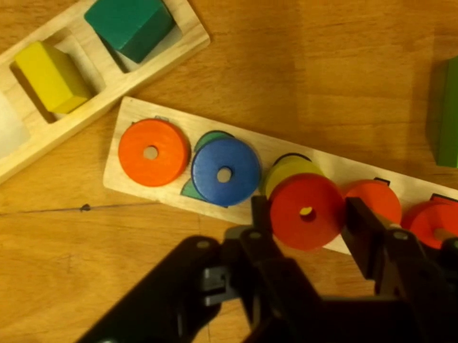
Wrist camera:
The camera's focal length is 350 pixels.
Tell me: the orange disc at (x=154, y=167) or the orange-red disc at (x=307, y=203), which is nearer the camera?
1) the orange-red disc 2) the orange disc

1)

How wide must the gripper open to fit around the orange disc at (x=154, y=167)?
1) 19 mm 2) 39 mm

2)

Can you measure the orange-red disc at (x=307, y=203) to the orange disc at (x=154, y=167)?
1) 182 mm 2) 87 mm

2)

